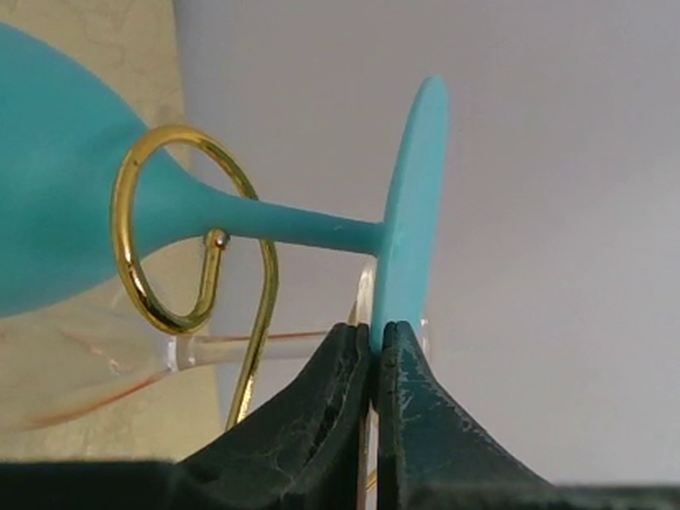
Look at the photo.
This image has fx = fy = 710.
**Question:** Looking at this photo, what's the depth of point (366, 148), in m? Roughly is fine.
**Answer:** 0.74 m

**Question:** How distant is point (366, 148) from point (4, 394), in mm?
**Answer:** 397 mm

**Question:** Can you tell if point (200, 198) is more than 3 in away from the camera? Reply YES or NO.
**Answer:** YES

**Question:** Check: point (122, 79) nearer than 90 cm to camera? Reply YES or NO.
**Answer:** YES

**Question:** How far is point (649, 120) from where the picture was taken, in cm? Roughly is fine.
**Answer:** 65 cm

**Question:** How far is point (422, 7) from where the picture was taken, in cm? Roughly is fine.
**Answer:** 70 cm

